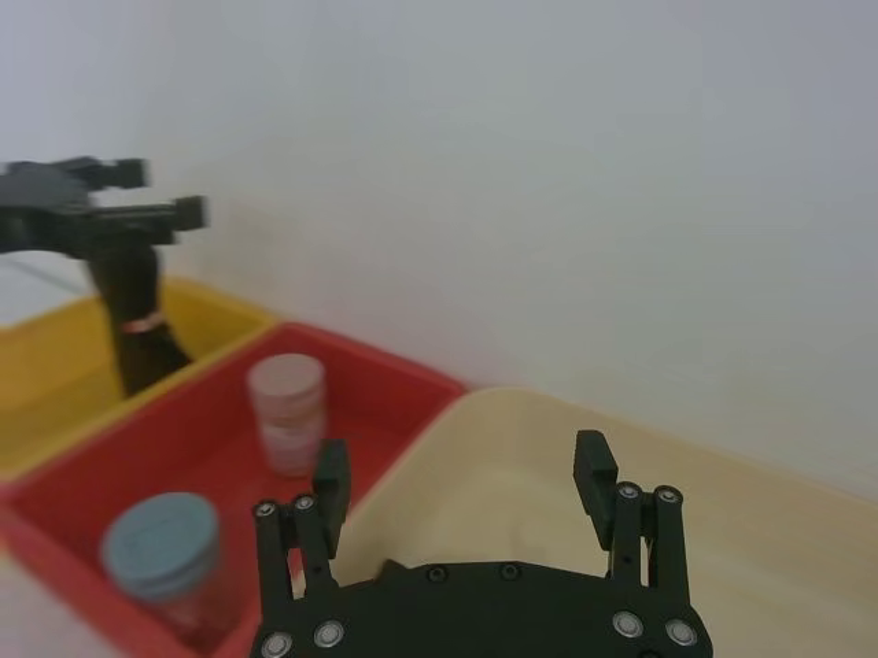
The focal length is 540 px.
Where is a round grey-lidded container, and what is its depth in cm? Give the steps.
Pixel: (159, 549)
Endpoints: (146, 500), (178, 595)
Size in pixels = √((178 - 146)² + (595 - 500)²) = 100 px
Actual size ≈ 5.0 cm
Depth = focal length · actual size / size in pixels = 540 · 5.0 / 100 = 27.0 cm
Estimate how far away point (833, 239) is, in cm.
26.5
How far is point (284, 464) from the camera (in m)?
0.39
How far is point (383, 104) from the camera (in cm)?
35.0
